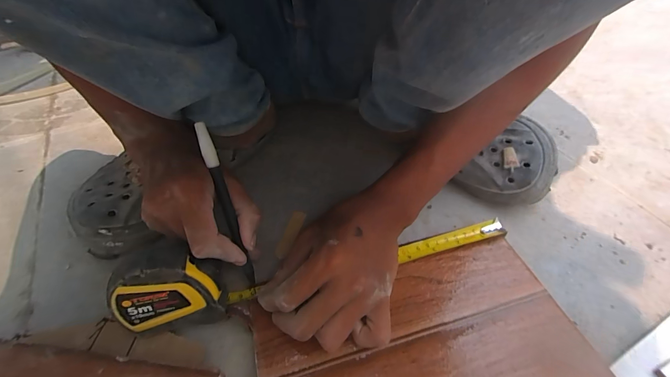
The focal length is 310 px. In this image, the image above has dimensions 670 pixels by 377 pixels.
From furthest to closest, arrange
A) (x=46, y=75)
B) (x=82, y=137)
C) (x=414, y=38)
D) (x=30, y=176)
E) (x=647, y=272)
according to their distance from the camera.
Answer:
(x=46, y=75) → (x=82, y=137) → (x=30, y=176) → (x=647, y=272) → (x=414, y=38)

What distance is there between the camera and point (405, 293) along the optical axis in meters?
0.275

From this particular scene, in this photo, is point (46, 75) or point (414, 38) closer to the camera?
point (414, 38)

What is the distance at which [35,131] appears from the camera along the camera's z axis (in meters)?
0.439

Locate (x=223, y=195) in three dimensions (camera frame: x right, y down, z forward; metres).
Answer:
(-0.095, 0.006, 0.264)

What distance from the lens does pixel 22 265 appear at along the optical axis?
0.309m

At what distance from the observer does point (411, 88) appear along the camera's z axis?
0.236 m

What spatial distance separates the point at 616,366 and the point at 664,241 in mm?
168

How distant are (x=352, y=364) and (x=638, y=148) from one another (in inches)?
18.68

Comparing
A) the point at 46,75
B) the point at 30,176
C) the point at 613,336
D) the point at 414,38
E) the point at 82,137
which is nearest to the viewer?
the point at 414,38

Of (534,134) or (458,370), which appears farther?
(534,134)

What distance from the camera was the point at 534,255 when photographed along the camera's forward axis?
317mm

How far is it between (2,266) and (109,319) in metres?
0.148

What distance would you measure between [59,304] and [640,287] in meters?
0.544

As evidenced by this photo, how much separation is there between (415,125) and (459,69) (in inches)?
4.99

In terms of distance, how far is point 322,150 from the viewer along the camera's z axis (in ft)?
1.367

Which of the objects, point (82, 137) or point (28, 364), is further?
point (82, 137)

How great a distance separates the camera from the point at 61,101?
18.95 inches

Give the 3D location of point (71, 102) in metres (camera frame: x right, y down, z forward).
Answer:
(-0.411, -0.134, 0.483)

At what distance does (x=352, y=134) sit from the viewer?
426 mm

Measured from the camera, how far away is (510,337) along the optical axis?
0.248 m

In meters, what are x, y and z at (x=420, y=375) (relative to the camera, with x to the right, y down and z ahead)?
(0.064, 0.140, 0.233)

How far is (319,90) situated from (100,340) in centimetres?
31.4
